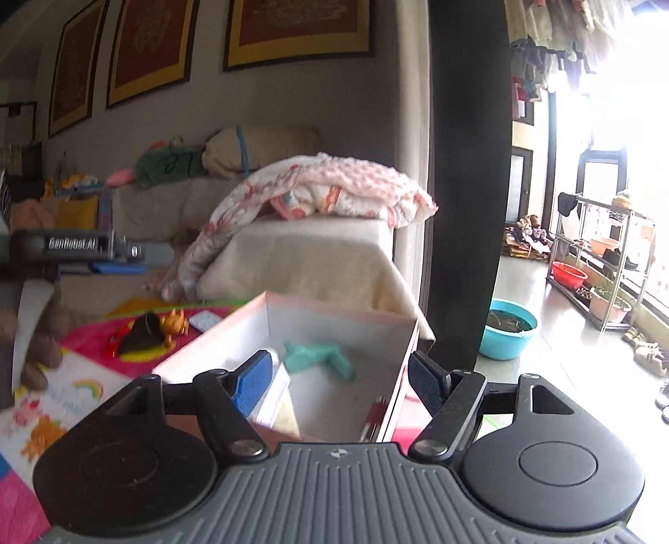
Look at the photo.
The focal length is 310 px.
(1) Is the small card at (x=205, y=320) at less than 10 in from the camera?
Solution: no
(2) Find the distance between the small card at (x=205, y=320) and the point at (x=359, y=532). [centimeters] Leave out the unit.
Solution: 45.1
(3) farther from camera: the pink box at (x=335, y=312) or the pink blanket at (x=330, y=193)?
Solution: pink blanket
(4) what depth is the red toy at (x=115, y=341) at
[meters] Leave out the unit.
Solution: 0.355
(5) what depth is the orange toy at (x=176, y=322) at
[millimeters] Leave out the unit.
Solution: 380
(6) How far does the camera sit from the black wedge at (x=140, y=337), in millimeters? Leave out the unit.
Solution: 344
